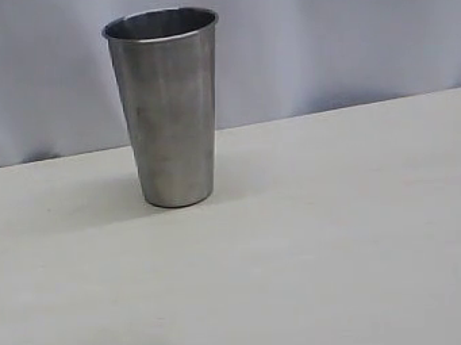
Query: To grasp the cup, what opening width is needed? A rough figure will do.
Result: Approximately 0.07 m.
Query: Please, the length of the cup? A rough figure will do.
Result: I make the cup about 0.16 m.
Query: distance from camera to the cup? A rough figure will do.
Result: Looks like 0.51 m.
